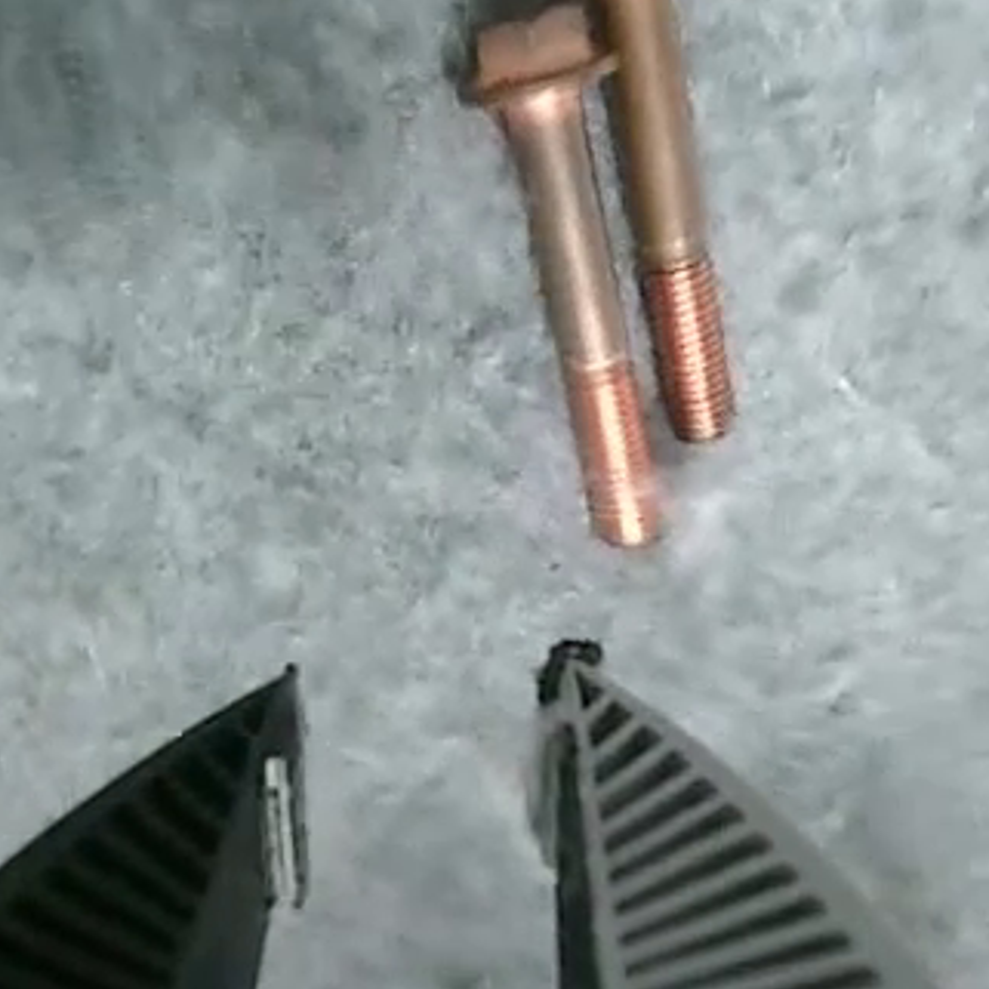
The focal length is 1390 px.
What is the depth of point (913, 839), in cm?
24.2
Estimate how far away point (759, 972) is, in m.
0.089
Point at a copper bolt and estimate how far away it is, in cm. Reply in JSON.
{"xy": [540, 66], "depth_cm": 17.2}
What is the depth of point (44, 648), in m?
0.174
